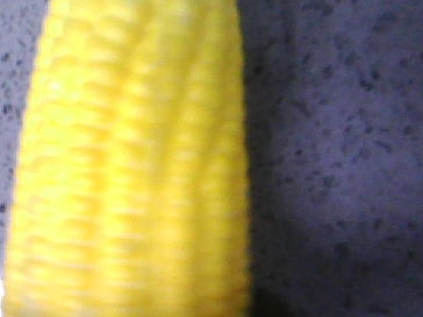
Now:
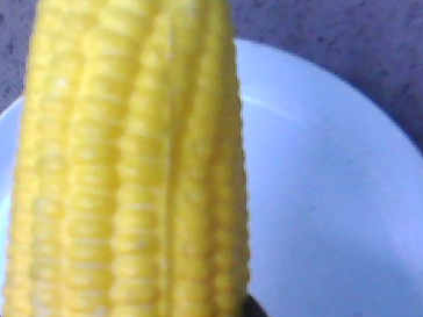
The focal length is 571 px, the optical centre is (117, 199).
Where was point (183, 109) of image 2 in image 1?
moved
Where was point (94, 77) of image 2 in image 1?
moved
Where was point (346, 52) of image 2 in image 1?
out of view
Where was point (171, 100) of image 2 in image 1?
moved
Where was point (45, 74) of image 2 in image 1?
moved
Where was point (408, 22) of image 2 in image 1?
out of view
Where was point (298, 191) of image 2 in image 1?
out of view
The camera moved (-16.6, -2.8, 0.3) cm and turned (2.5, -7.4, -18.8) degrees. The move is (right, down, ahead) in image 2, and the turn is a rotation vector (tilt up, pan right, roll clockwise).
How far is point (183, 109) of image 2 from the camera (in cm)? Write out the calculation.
Same point in image 1: it moved, so can't triangulate
Depth by eye ~ 9.2 cm
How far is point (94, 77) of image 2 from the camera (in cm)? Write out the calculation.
Same point in image 1: it moved, so can't triangulate
Depth by eye ~ 9.1 cm
